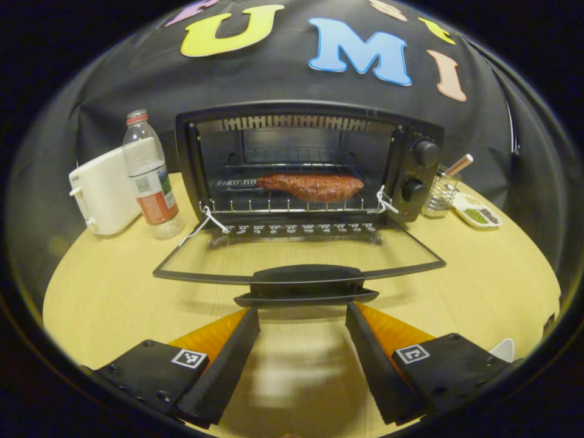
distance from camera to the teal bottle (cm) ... Teal bottle not found
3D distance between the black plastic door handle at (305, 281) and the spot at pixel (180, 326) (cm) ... 15
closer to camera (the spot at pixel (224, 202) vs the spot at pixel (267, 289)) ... spot at pixel (267, 289)
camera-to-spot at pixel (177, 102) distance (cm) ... 41
